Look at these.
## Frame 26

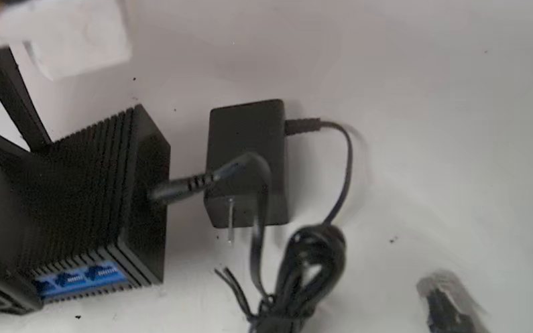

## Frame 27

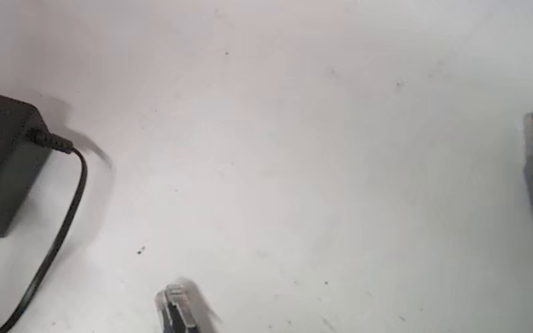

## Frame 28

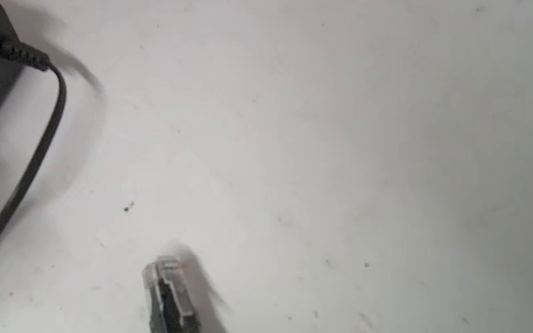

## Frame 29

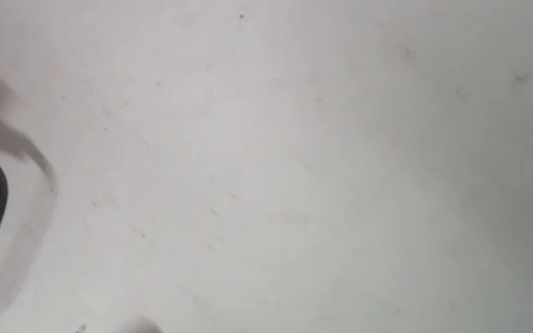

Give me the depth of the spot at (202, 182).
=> around 12.5cm
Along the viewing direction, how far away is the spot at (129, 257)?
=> around 11.3cm
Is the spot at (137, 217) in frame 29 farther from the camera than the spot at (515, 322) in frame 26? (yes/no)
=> no
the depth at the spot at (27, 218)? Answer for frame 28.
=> around 12.7cm
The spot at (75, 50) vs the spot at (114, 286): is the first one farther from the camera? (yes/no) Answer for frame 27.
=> yes
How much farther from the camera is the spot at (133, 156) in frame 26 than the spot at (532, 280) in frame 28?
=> 2.6cm
